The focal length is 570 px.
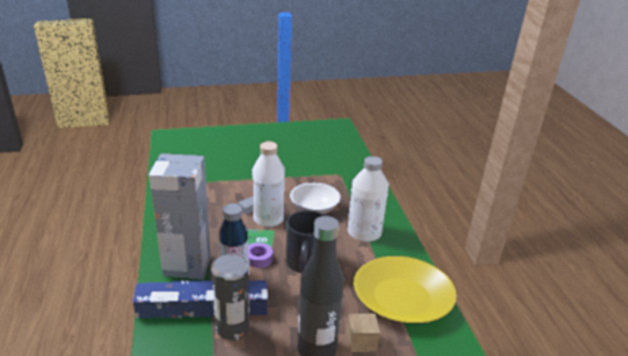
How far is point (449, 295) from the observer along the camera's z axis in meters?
0.95

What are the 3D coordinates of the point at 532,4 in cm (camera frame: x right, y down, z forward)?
(72.1, -57.1, 210.4)

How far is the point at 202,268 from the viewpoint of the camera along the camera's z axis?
3.161ft

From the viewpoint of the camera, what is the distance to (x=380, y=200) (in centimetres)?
105.9

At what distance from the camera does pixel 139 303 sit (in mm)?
868

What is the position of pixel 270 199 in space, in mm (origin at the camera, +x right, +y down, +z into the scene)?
(-84, 41, 1092)

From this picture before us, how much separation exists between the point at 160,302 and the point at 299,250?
0.25 meters

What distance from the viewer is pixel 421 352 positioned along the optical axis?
0.86 meters

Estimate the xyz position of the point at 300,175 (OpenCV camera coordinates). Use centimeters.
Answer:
(-3.3, -0.3, 130.1)

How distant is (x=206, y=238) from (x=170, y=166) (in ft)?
0.52

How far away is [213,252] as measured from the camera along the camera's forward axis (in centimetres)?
104.4

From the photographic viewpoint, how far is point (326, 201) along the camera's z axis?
47.24 inches

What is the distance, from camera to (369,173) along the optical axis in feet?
3.43

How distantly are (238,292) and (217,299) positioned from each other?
3.6 cm

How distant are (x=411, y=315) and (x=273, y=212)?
337 millimetres

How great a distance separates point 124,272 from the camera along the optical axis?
2.38 m
